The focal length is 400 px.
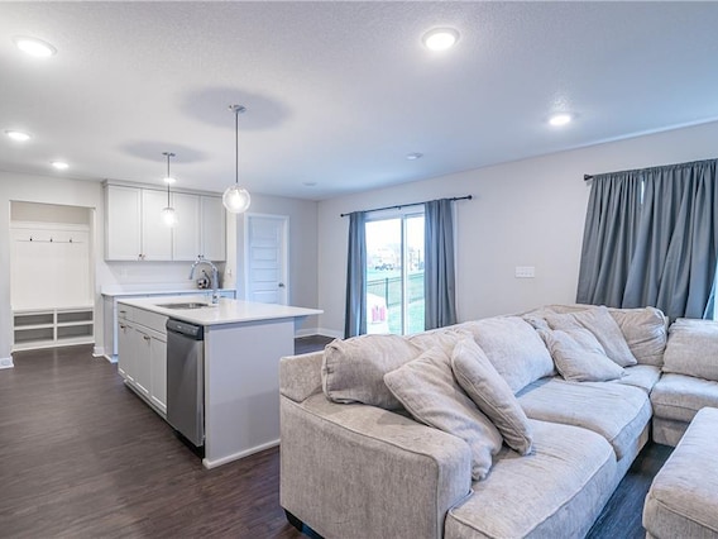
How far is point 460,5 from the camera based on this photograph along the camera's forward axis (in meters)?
1.84

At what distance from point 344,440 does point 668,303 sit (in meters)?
3.39

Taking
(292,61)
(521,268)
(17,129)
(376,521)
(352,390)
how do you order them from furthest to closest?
(521,268)
(17,129)
(292,61)
(352,390)
(376,521)

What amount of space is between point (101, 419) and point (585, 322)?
13.4ft

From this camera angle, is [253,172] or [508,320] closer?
[508,320]

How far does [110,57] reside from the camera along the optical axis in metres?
2.20

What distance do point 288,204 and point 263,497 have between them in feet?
17.5

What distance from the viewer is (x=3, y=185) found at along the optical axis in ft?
15.8

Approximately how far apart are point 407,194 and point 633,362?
3.48 metres

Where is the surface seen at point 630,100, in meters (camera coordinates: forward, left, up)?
(2.98, -1.98, 1.23)

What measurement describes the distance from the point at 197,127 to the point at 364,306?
12.6ft

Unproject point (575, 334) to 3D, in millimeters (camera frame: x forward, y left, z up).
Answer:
(3115, -1658, -500)

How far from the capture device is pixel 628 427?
220cm

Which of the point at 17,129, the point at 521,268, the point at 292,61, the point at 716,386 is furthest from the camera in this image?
the point at 521,268

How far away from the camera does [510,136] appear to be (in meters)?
3.74

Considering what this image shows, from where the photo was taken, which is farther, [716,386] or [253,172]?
[253,172]

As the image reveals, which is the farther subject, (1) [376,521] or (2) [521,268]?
(2) [521,268]

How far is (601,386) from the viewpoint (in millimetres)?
2646

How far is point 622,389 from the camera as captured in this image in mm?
2606

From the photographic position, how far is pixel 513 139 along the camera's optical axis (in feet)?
12.6

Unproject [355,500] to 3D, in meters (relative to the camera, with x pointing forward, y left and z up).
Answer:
(1.58, 0.02, -0.92)

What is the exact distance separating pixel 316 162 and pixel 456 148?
1578 mm

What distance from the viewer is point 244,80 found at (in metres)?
2.53
